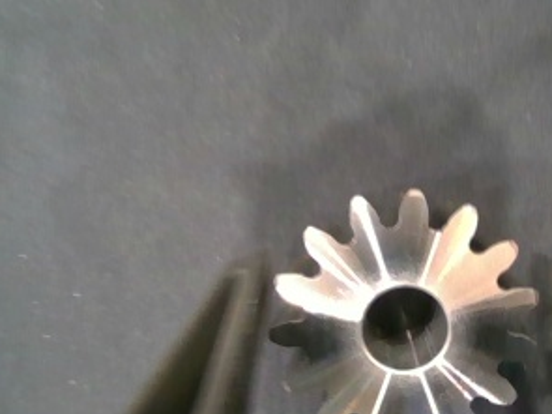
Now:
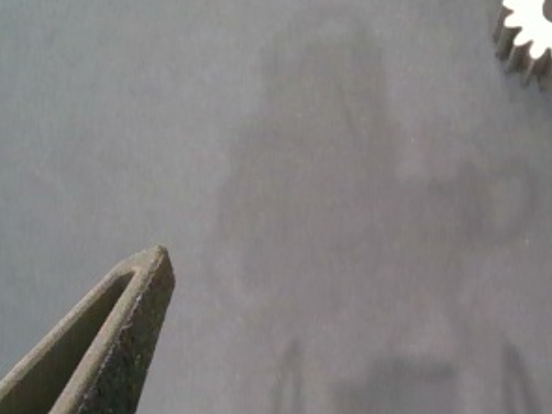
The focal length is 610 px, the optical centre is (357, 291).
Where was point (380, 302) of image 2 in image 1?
out of view
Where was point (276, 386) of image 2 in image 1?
out of view
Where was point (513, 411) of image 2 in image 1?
out of view
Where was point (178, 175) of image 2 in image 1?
out of view
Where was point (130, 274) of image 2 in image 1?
on the gripper
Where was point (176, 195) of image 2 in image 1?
out of view
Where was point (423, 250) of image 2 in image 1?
out of view
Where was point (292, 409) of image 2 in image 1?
out of view
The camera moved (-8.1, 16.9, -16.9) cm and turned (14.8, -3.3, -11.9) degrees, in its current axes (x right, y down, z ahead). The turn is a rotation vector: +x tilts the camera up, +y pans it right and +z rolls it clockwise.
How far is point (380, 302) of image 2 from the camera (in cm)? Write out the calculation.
Match in image 1: out of view, so can't triangulate
Depth by eye ≈ 30.4 cm
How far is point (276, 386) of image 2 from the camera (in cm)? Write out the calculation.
Match in image 1: out of view, so can't triangulate
Depth by eye ≈ 30.3 cm
